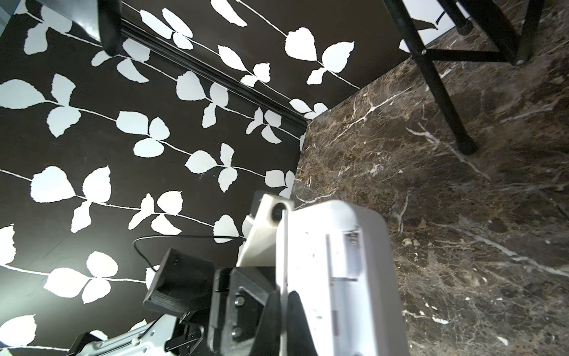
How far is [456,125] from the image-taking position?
26.2 centimetres

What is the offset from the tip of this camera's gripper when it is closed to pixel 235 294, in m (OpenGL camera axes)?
(-0.041, -0.040, -0.078)

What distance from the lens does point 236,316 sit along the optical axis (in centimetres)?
16.5

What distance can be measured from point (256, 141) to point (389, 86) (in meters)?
0.495

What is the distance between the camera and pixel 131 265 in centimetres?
62.5

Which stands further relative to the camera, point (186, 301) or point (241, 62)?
point (241, 62)

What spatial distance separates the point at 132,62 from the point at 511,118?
923mm

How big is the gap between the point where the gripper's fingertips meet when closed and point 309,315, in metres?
0.042

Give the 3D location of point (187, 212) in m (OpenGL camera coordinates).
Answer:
(-0.329, -0.096, -0.695)

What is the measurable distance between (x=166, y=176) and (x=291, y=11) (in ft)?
1.908

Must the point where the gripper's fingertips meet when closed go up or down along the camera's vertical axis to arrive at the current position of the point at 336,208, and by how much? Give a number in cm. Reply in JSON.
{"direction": "up", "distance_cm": 3.6}

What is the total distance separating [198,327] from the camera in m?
0.253

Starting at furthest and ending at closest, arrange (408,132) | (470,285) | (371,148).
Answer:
(371,148), (408,132), (470,285)

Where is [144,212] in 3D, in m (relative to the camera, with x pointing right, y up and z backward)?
(-0.443, -0.089, -0.644)

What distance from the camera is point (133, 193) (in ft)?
2.079

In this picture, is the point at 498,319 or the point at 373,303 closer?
the point at 373,303

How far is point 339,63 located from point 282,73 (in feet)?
0.602

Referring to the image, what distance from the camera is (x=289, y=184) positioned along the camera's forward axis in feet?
2.800

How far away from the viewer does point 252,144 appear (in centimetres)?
80.1

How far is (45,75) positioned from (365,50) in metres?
0.887

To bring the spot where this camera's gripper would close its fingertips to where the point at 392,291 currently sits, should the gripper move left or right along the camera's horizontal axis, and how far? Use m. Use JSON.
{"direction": "right", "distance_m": 0.065}

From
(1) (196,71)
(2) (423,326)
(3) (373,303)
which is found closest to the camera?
(3) (373,303)

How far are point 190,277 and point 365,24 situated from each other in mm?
563

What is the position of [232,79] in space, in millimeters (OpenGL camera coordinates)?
(-186, 364, -752)

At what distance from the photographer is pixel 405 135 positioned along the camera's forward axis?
387mm

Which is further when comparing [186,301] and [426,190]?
[426,190]

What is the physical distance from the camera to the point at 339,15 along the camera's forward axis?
1.444 feet
